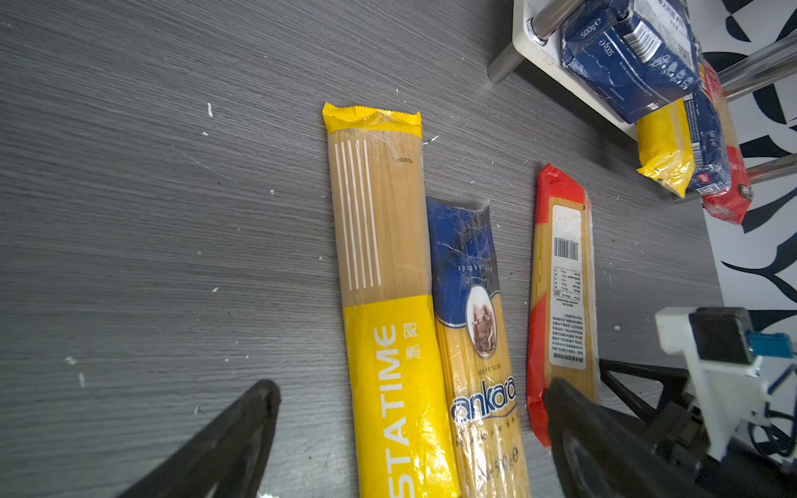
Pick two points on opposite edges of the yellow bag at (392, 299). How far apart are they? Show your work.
True size ≈ 6.6 cm
Edges: (342, 305), (431, 296)
Size in the image = sqrt((431 - 342)^2 + (305 - 296)^2) = 89 px
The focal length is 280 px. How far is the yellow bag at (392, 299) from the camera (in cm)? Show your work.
Distance = focal length * true size / size in the image = 280 * 6.6 / 89 = 20.8 cm
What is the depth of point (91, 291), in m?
0.154
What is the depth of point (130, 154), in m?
0.174
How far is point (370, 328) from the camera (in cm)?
19.1
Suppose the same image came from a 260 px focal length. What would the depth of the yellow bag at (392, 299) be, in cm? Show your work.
Distance = focal length * true size / size in the image = 260 * 6.6 / 89 = 19.3 cm
